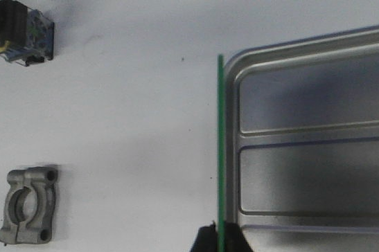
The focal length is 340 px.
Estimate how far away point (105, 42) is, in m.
0.252
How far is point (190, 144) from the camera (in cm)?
21.3
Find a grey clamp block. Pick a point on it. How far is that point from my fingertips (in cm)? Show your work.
Where the fingertips would meet: pixel (222, 251), depth: about 11.7 cm
Grey clamp block: pixel (27, 205), depth: about 25.2 cm
Ahead = object depth - fingertip depth = 25.2 - 11.7 = 13.5 cm
Right of the fingertips: about -13.9 cm
Down from the fingertips: about 0.3 cm
Distance = sqrt(ahead^2 + right^2 + down^2) = sqrt(13.5^2 + (-13.9)^2 + 0.3^2) = 19.4 cm
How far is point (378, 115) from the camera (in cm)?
17.4
